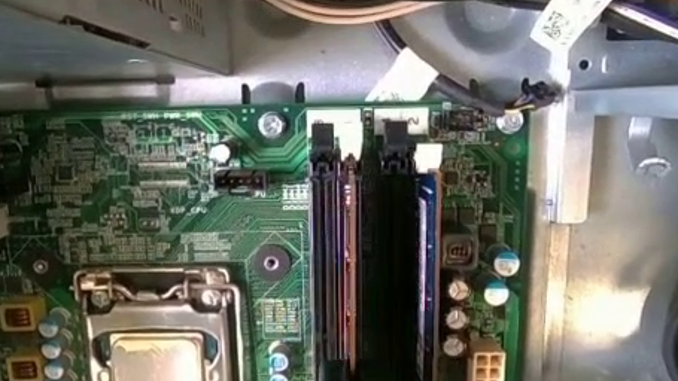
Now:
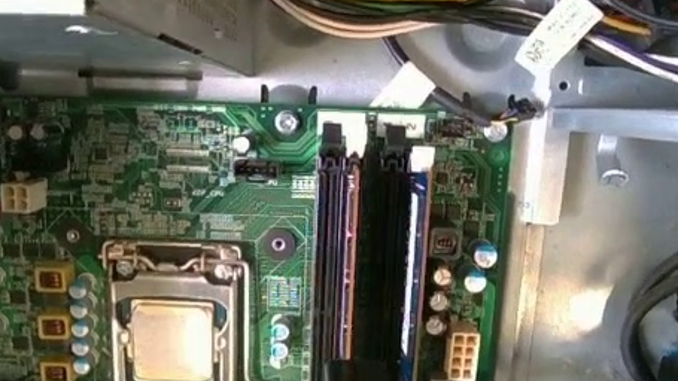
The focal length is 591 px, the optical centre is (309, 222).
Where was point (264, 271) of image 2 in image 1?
[257, 294]
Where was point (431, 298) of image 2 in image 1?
[447, 315]
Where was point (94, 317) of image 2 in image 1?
[71, 355]
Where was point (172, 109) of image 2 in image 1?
[141, 118]
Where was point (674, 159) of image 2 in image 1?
out of view
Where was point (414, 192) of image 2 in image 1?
[422, 197]
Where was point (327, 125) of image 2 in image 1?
[316, 126]
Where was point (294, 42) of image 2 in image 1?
[276, 34]
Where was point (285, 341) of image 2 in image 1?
[285, 372]
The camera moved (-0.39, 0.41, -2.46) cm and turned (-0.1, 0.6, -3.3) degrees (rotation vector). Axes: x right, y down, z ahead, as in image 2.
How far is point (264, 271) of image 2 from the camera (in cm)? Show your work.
In image 1: (257, 294)
Lens distortion: small
Without the rotation = (257, 294) rotated by (0.1, -0.6, 3.3) degrees = (247, 290)
Shift in y = 290 − 271 = 19 px
Pixels from centre = 290 − 222 = 68 px
Depth = (focal length × move down − pixels from centre × move ahead) ÷ shift = (591 × 0.41 − 68 × (-2.46)) ÷ 19 = (242.31 − (-167.28)) ÷ 19 = 409.59 ÷ 19 = 21.6 cm
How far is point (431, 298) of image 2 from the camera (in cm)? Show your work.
In image 1: (447, 315)
Lens distortion: small
Without the rotation = (447, 315) rotated by (0.1, -0.6, 3.3) degrees = (435, 321)
Shift in y = 321 − 298 = 23 px
Pixels from centre = 321 − 222 = 99 px
Depth = (focal length × move down − pixels from centre × move ahead) ÷ shift = (591 × 0.41 − 99 × (-2.46)) ÷ 23 = (242.31 − (-243.54)) ÷ 23 = 485.85 ÷ 23 = 21.1 cm
